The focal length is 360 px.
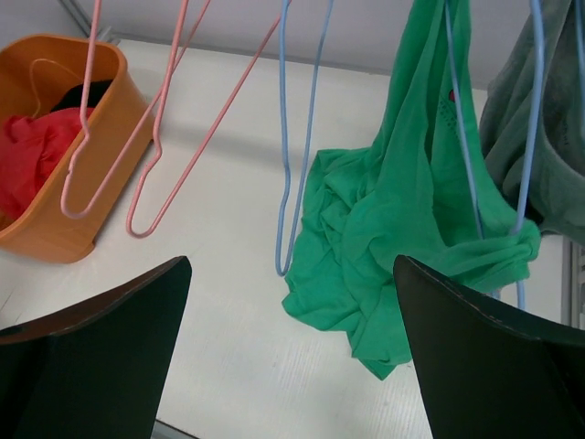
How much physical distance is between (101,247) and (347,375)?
472 millimetres

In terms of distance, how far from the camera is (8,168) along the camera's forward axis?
1.892 feet

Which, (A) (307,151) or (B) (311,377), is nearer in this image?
(B) (311,377)

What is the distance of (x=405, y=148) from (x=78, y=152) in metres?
0.452

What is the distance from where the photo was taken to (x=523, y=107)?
36.6 cm

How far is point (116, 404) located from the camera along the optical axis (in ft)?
0.298

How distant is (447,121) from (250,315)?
1.255 feet

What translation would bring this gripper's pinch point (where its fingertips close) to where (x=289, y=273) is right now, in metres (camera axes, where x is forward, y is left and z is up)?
(0.412, 0.005, -0.059)

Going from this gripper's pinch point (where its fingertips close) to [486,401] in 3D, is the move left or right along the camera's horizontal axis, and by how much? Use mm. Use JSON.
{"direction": "right", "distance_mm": 45}

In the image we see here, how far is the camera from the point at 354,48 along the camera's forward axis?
705mm

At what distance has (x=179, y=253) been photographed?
1.999ft

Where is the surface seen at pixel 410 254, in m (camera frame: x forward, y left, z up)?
(0.399, -0.132, -0.034)

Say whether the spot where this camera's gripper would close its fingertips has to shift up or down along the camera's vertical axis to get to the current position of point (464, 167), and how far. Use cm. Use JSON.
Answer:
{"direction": "up", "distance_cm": 7.4}

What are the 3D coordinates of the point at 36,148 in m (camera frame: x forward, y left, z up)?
(0.577, 0.421, 0.124)

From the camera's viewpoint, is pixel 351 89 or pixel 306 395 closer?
pixel 306 395

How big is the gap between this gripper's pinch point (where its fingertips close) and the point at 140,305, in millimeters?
63

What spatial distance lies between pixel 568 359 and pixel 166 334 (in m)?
0.113

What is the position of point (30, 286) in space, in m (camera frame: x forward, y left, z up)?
(0.622, 0.463, -0.110)

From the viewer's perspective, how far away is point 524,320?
0.270 feet

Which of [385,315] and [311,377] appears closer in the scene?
[385,315]

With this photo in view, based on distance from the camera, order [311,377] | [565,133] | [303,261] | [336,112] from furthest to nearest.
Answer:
1. [336,112]
2. [303,261]
3. [311,377]
4. [565,133]

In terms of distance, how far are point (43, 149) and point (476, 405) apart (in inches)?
27.19

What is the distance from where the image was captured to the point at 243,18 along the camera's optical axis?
727 mm

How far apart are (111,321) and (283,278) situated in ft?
1.585

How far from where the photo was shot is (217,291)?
1.880 ft

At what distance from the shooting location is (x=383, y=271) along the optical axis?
0.495 m

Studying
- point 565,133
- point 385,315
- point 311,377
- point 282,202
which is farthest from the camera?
point 282,202
